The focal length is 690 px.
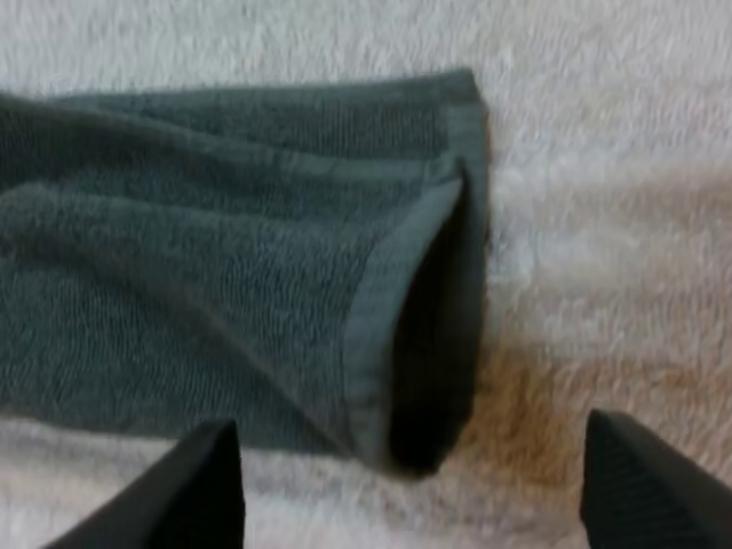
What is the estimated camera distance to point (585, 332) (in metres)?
0.226

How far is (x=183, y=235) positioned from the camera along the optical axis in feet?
0.607

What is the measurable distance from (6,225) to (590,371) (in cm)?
18.0

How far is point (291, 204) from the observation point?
190mm

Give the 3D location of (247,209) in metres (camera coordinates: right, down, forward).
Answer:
(-0.035, -0.021, 0.193)

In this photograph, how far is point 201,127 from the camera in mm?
202

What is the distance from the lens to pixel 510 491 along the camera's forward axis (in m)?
0.227

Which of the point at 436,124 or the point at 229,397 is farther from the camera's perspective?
the point at 436,124

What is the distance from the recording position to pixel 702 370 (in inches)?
8.49

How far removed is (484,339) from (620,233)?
56mm

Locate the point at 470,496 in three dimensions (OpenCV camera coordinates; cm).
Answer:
(3.2, 7.0, 23.0)

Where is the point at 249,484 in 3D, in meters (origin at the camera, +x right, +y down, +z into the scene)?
(-0.045, 0.071, 0.251)

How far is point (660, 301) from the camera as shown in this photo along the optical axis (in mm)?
221

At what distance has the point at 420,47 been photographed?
0.252 meters

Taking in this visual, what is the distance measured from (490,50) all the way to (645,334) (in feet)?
0.362

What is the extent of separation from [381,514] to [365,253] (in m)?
0.105

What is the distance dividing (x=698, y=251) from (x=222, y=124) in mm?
151

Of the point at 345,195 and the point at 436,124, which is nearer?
the point at 345,195

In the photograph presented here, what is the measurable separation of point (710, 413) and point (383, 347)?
0.114 metres

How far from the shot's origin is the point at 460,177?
23.6 centimetres
